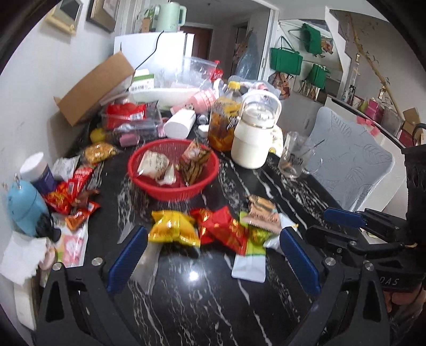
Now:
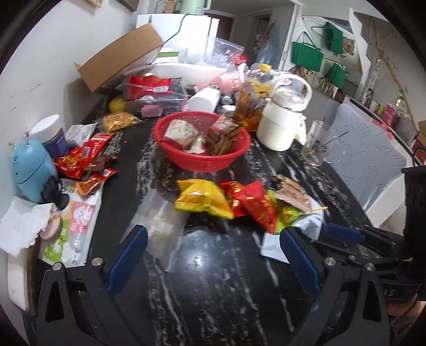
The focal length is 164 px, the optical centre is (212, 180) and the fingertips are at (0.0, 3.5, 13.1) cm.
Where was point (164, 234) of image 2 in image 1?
[141, 263]
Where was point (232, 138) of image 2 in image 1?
[203, 164]
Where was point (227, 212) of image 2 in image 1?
[196, 240]
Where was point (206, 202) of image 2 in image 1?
[175, 233]
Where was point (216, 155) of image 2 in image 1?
[188, 182]
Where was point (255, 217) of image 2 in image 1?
[223, 242]
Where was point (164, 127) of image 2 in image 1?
[138, 160]
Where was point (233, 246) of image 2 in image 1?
[205, 270]
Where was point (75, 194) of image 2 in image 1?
[65, 229]
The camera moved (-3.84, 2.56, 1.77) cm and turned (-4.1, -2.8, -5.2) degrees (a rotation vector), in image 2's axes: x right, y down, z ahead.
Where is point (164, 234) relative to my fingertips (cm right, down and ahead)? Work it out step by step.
Match in image 1: (141, 263)
Lens distortion: too large to triangulate
Estimated depth ≈ 16.9 cm
Right of the camera ≈ -5.3 cm
Down from the camera ≈ 6.1 cm
Offset = (right, down, depth) - fingertips = (-5.3, 6.1, 16.9) - (0.0, 3.5, 13.1) = (-5.3, 2.6, 3.8) cm
Between the fingers? no
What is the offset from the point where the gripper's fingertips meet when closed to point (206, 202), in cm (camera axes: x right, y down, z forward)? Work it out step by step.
Match in image 1: (175, 233)
Lens distortion: too large to triangulate
Estimated depth ≈ 20.3 cm
Right of the camera = (x - centre x) × depth / focal length = (206 - 212) × 20.3 / 164 = -0.7 cm
Down from the camera = (y - centre y) × depth / focal length = (202 - 180) × 20.3 / 164 = 2.7 cm
Offset = (right, down, depth) - fingertips = (-0.7, 2.7, 20.3) - (0.0, 3.5, 13.1) = (-0.7, -0.8, 7.2) cm
Between the fingers? no
